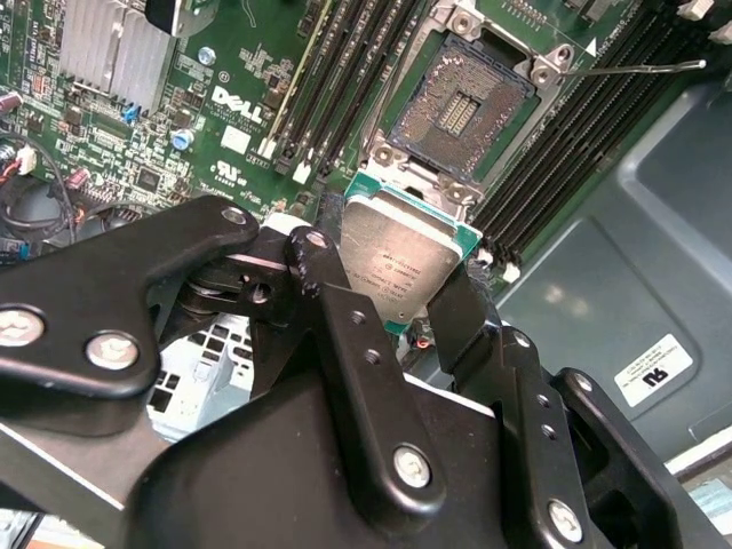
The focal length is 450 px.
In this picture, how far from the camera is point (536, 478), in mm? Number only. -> 74
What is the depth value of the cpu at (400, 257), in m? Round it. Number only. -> 0.15
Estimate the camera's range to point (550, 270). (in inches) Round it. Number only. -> 10
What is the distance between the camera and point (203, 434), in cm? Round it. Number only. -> 6
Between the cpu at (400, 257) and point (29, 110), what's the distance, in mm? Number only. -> 219
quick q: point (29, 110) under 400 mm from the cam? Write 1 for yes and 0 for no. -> 1
